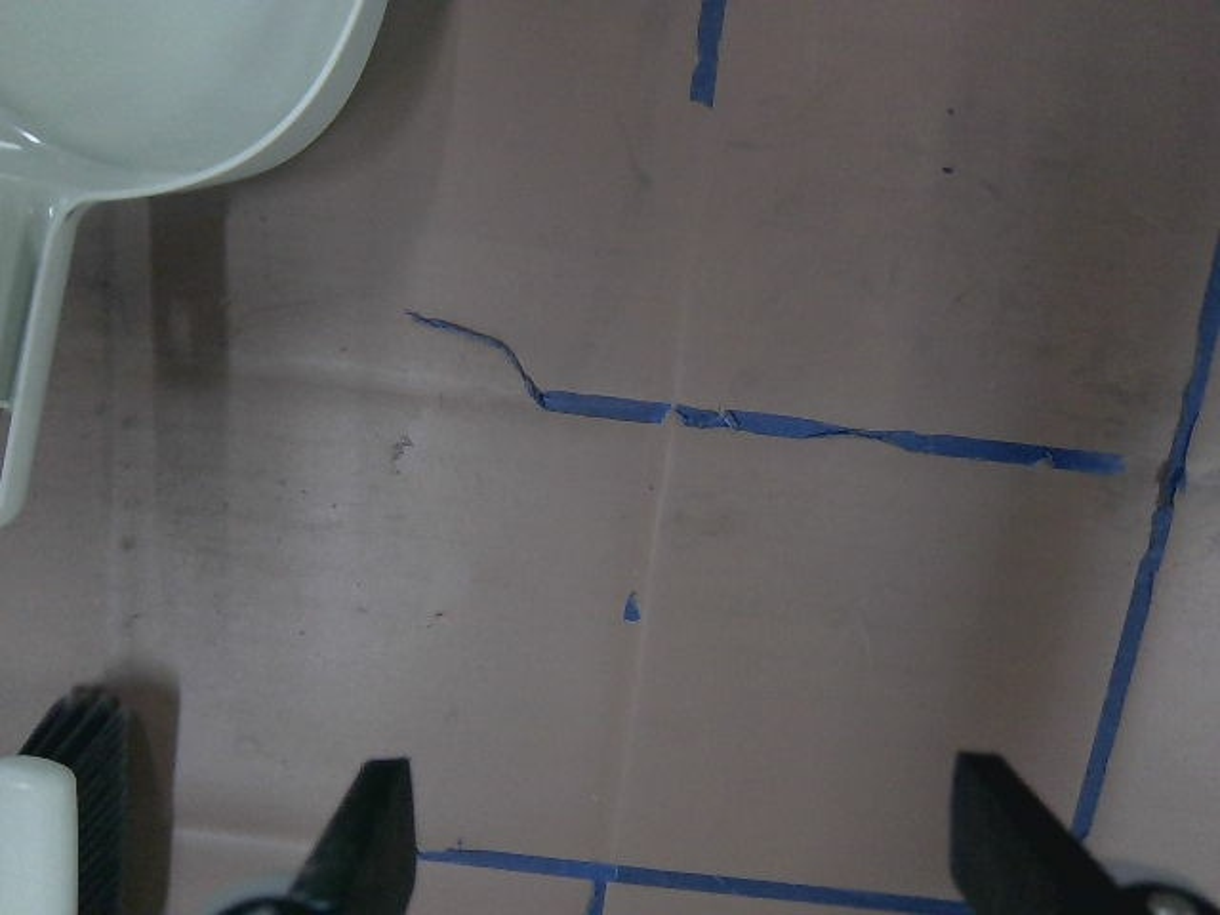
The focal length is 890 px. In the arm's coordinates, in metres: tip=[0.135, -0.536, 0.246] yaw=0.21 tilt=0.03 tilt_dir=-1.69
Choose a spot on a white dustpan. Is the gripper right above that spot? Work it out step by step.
White dustpan: pixel (128, 96)
Going straight down, the gripper lands at: (646, 504)
Gap right in the image ~ -0.219 m
Gap up in the image ~ 0.186 m
Image right, in the arm's axes = (cos(yaw), sin(yaw)) = (cos(0.21), sin(0.21)) = (0.978, 0.208)
Image up, in the arm's axes = (-sin(yaw), cos(yaw)) = (-0.208, 0.978)
Move = gap right * image right + gap up * image up = -0.219 * (0.978, 0.208) + 0.186 * (-0.208, 0.978) = (-0.253, 0.136) m
New position = tip + move = (0.135, -0.536) + (-0.253, 0.136) = (-0.118, -0.400) m
Distance to move = sqrt((-0.253)**2 + 0.136**2) = 0.287 m
Lined up (within 0.02 m)? 0.287 >= 0.02, so no
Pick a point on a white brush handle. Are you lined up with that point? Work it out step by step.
White brush handle: pixel (35, 786)
Going straight down, the gripper lands at: (646, 504)
Gap right in the image ~ -0.272 m
Gap up in the image ~ -0.111 m
Image right, in the arm's axes = (cos(yaw), sin(yaw)) = (cos(0.21), sin(0.21)) = (0.978, 0.208)
Image up, in the arm's axes = (-sin(yaw), cos(yaw)) = (-0.208, 0.978)
Move = gap right * image right + gap up * image up = -0.272 * (0.978, 0.208) + (-0.111) * (-0.208, 0.978) = (-0.243, -0.165) m
New position = tip + move = (0.135, -0.536) + (-0.243, -0.165) = (-0.108, -0.701) m
Distance to move = sqrt((-0.243)**2 + (-0.165)**2) = 0.294 m
Lined up (within 0.02 m)? 0.294 >= 0.02, so no
